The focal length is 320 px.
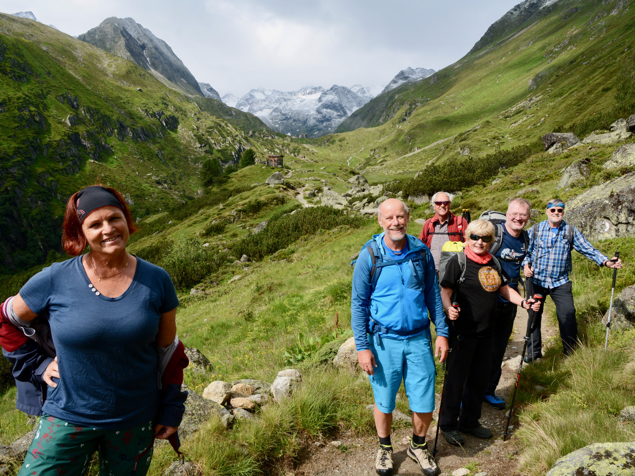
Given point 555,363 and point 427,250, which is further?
point 555,363

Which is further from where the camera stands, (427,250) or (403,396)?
(403,396)

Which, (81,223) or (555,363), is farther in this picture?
(555,363)

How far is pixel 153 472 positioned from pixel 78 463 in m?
1.44

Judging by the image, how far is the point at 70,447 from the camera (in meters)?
2.17

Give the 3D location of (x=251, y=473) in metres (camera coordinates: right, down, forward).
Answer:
(-0.74, 2.66, 3.56)

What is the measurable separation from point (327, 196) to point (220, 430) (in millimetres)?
37501

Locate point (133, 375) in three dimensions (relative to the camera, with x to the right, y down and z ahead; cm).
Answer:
(-133, 100, 230)

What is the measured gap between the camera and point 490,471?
364 centimetres

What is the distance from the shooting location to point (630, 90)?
4044 cm

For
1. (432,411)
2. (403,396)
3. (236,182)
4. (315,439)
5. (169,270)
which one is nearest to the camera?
(432,411)

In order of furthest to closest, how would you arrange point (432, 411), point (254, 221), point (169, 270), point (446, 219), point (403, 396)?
point (254, 221) → point (169, 270) → point (446, 219) → point (403, 396) → point (432, 411)

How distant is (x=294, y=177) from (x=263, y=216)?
2658 centimetres

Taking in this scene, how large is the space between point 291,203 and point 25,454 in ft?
124

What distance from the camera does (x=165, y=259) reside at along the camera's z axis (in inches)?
1015

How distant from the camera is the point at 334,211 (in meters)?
31.6

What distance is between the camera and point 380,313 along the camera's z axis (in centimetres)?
345

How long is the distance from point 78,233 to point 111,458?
165 centimetres

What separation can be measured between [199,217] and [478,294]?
140 feet

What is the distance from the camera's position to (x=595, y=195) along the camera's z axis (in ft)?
33.1

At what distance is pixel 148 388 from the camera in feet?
7.96

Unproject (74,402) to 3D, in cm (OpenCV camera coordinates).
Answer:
(-166, 113, 219)

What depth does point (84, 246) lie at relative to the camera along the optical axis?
7.73ft
